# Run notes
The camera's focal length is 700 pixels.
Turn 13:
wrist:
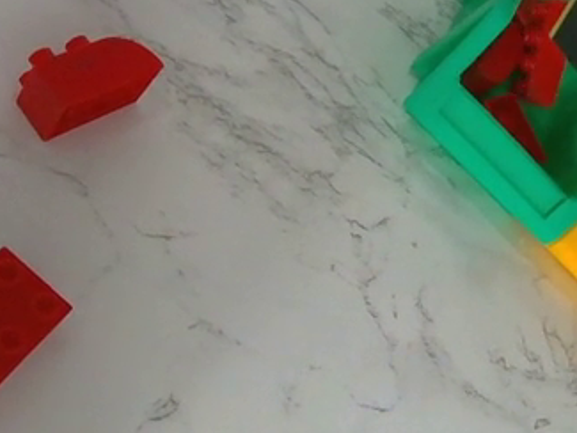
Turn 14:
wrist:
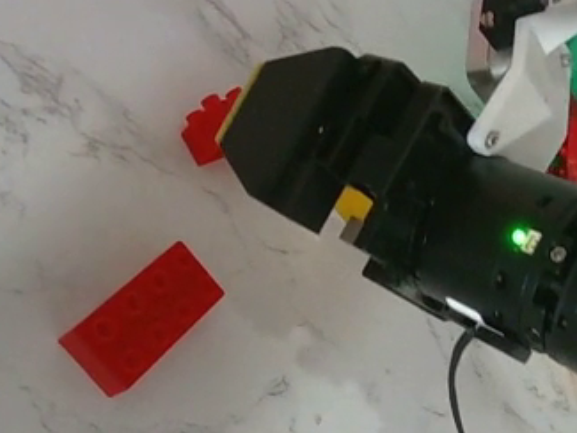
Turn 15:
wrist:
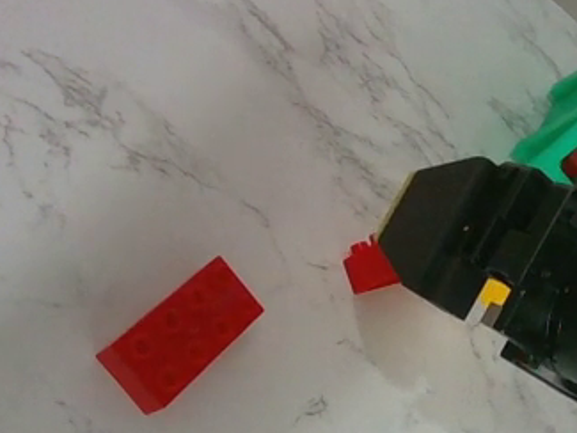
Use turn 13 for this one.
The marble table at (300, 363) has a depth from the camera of 12.3 inches.
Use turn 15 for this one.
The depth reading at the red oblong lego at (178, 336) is 10.7 inches.
